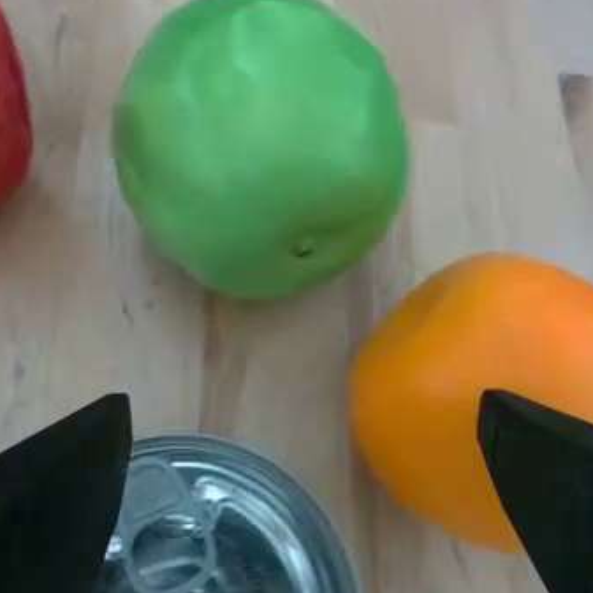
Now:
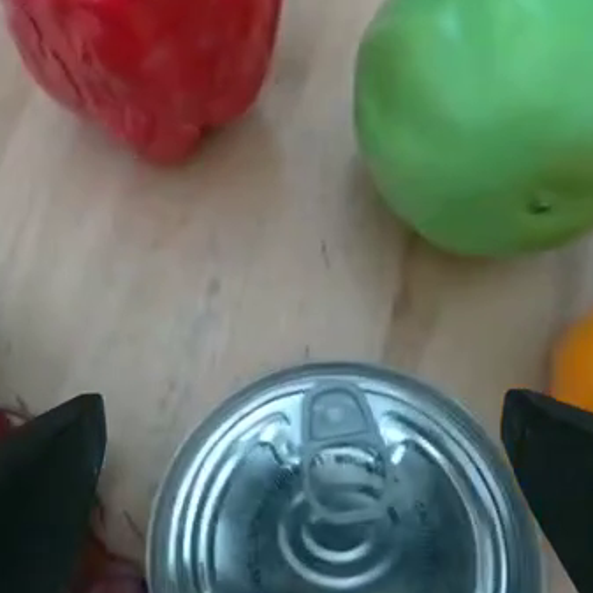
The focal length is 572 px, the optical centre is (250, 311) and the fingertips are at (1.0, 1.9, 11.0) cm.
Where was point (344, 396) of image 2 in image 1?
[154, 472]
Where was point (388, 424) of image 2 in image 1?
[200, 490]
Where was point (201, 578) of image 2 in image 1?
out of view
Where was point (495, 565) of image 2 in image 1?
out of view
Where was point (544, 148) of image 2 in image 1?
[289, 202]
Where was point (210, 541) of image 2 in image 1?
out of view
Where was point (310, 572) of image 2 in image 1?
out of view
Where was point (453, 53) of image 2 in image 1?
[189, 123]
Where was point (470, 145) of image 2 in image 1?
[224, 208]
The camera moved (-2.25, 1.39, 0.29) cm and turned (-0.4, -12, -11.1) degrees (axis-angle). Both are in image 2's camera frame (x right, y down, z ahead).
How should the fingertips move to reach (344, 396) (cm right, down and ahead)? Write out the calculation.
Match in image 1: (154, 472)
Lens distortion: small
With the camera's turn undone = (154, 472) rotated by (0.4, 12, 11.1) degrees = (246, 455)
Parallax in x = 246 - 344 = -98 px
Pixels from centre = 246 - 250 = -4 px
Depth = (focal length * move right - pixels from centre * move ahead) / parallax = (572 * (-2.25) - (-4) * 0.29) / (-98) = (-1287 - (-1.16)) / (-98) = -1285.84 / (-98) = 13.1 cm
Right of the camera = (x - centre x) * depth / focal length = (344 - 250) * 13.1 / 572 = 2.2 cm
Down from the camera = (y - centre y) * depth / focal length = (396 - 311) * 13.1 / 572 = 1.9 cm
From the fingertips = (right, down, depth) - fingertips = (2.2, 1.9, 13.1) - (1.0, 1.9, 11.0) = (1.2, 0.0, 2.1) cm
Would the fingertips close on that exact spot? no
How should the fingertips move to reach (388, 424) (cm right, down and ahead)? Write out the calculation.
Match in image 1: (200, 490)
Lens distortion: small
With the camera's turn undone = (200, 490) rotated by (0.4, 12, 11.1) degrees = (286, 484)
Parallax in x = 286 - 388 = -102 px
Pixels from centre = 286 - 250 = 36 px
Depth = (focal length * move right - pixels from centre * move ahead) / parallax = (572 * (-2.25) - 36 * 0.29) / (-102) = (-1287 - 10.44) / (-102) = -1297.44 / (-102) = 12.7 cm
Right of the camera = (x - centre x) * depth / focal length = (388 - 250) * 12.7 / 572 = 3.1 cm
Down from the camera = (y - centre y) * depth / focal length = (424 - 311) * 12.7 / 572 = 2.5 cm
From the fingertips = (right, down, depth) - fingertips = (3.1, 2.5, 12.7) - (1.0, 1.9, 11.0) = (2.1, 0.6, 1.7) cm
Would the fingertips close on that exact spot? maybe
